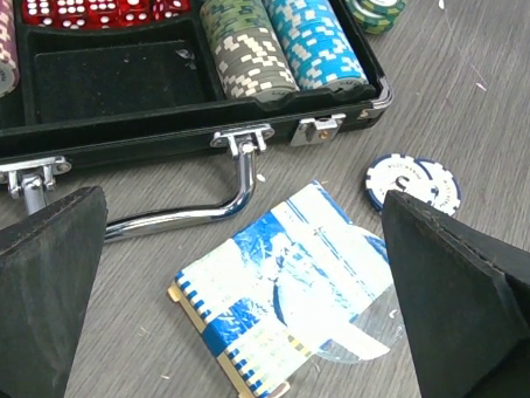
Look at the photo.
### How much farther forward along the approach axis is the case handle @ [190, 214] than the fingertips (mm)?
Around 55 millimeters to go.

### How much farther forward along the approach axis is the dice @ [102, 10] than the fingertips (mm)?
Around 167 millimeters to go.

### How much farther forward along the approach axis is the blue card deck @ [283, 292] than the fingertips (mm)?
Around 13 millimeters to go.

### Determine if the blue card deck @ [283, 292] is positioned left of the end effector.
No.

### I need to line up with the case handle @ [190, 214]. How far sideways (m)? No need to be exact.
Roughly 0.03 meters to the left for the case handle @ [190, 214].

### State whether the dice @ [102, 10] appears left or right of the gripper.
Looks like left.

